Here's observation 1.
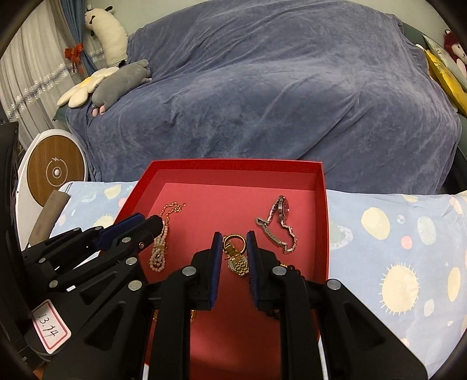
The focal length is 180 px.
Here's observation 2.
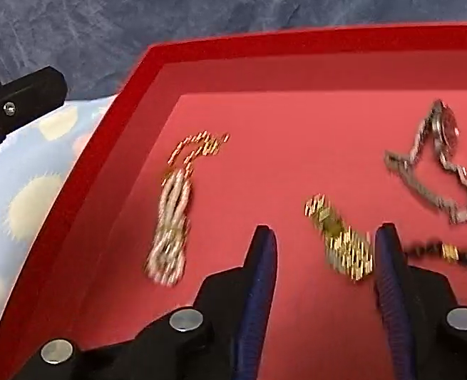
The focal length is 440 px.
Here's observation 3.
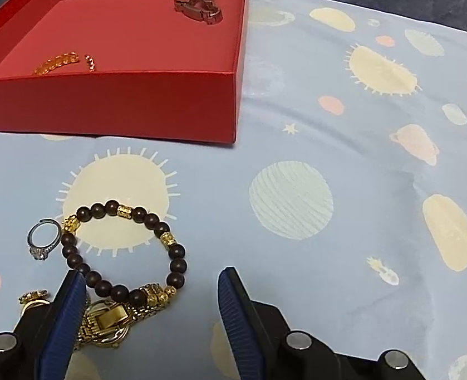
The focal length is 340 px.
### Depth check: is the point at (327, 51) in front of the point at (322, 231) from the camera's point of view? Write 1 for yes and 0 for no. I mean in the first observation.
0

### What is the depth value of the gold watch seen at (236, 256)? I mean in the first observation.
It's roughly 181mm from the lens.

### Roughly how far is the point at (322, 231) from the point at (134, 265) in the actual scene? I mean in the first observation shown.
Somewhere around 152mm.

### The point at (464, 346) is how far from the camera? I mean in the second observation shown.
About 69mm.

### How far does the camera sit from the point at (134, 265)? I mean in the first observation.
Around 78mm.

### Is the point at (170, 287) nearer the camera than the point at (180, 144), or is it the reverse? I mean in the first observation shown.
Should be the point at (170, 287).

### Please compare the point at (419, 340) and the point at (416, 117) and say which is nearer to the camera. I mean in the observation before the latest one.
the point at (419, 340)

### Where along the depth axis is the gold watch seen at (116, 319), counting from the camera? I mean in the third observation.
Approximately 134mm.

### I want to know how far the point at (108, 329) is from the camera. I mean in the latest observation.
The camera is 131mm from the point at (108, 329).

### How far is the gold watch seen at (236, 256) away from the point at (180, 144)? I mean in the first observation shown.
I'd say 641mm.

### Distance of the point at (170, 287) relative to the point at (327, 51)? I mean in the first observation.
Just about 1022mm.

